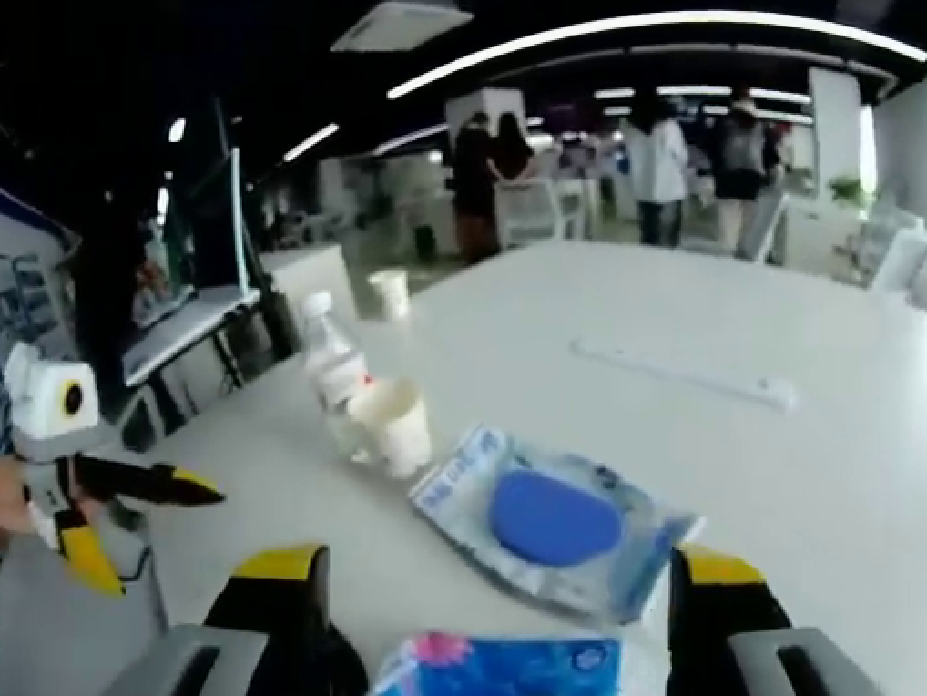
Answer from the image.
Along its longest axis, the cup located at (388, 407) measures 9 cm.
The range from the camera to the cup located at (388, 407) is 33 cm.
